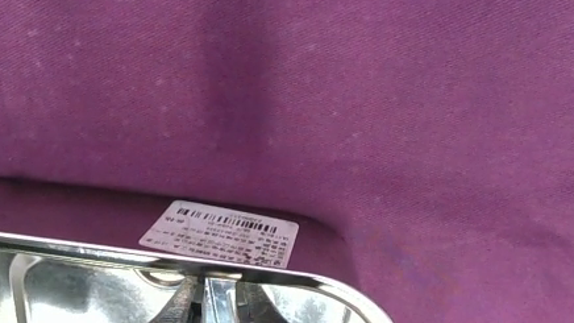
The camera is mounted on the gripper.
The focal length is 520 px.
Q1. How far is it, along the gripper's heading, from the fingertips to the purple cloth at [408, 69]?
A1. around 3.8 centimeters

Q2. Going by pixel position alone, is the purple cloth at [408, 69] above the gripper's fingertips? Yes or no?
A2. yes

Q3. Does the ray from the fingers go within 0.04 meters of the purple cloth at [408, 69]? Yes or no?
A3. no

